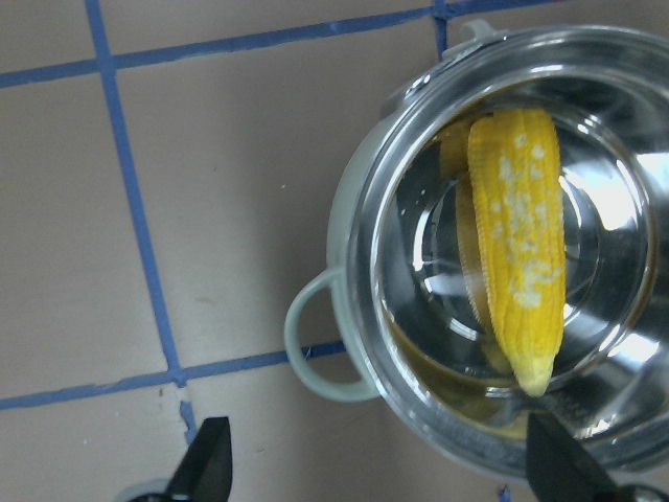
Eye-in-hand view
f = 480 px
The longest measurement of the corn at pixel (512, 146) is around 18cm.
